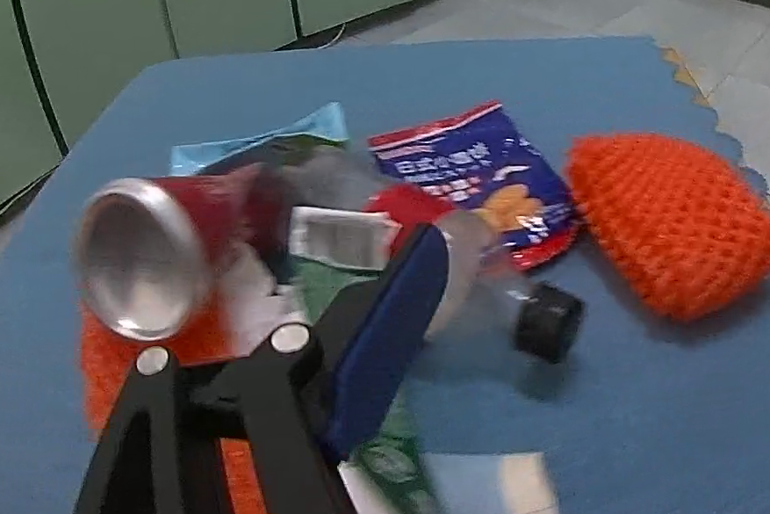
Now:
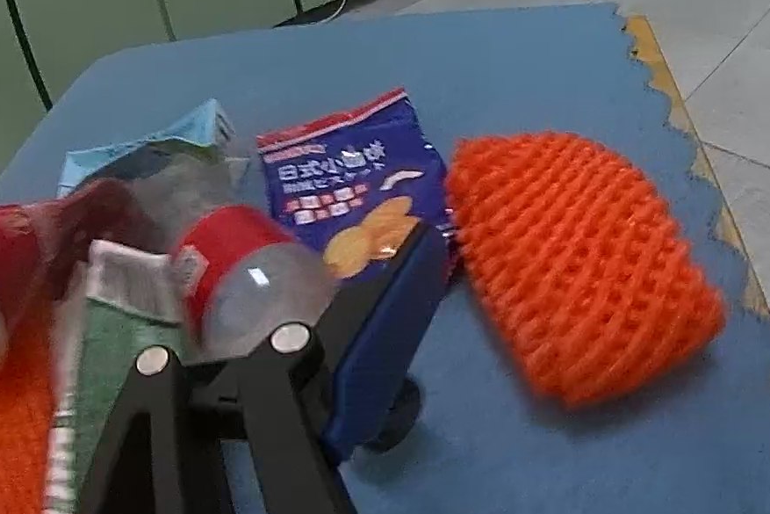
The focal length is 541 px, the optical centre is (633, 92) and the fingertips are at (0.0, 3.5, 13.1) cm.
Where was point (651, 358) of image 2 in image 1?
[742, 275]
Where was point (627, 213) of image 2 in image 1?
[711, 179]
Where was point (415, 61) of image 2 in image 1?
[483, 81]
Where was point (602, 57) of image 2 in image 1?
[649, 79]
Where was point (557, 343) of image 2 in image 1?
[676, 269]
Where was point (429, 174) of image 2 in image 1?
[535, 167]
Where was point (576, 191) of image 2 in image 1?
[670, 168]
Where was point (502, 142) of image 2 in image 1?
[605, 139]
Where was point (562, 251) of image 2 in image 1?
[669, 209]
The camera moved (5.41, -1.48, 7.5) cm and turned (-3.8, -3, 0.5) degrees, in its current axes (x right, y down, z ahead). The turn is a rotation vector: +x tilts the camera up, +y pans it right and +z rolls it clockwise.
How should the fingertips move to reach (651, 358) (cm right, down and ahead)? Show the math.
In image 1: (742, 275)
Lens distortion: large, but it mostly cancels out here
Corrected for the turn = (742, 275) rotated by (3.8, 3, -0.5) degrees = (771, 237)
Shift in y = 237 - 358 = -121 px
Pixels from centre = 237 - 92 = 145 px
Depth = (focal length * move down - pixels from centre * move ahead) / shift = (541 * (-1.48) - 145 * 7.5) / (-121) = (-800.68 - 1087.5) / (-121) = -1888.18 / (-121) = 15.6 cm
Right of the camera: about 0.5 cm
Down from the camera: about 8.4 cm
From the fingertips = (right, down, depth) - fingertips = (0.5, 8.4, 15.6) - (0.0, 3.5, 13.1) = (0.5, 4.9, 2.5) cm
Between the fingers? no
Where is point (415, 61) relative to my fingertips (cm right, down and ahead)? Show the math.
In image 1: (483, 81)
Lens distortion: too large to triangulate
Depth: about 33.9 cm
Right of the camera: about -14.5 cm
Down from the camera: about -2.0 cm
From the fingertips = (right, down, depth) - fingertips = (-14.5, -2.0, 33.9) - (0.0, 3.5, 13.1) = (-14.5, -5.5, 20.8) cm
Between the fingers? no
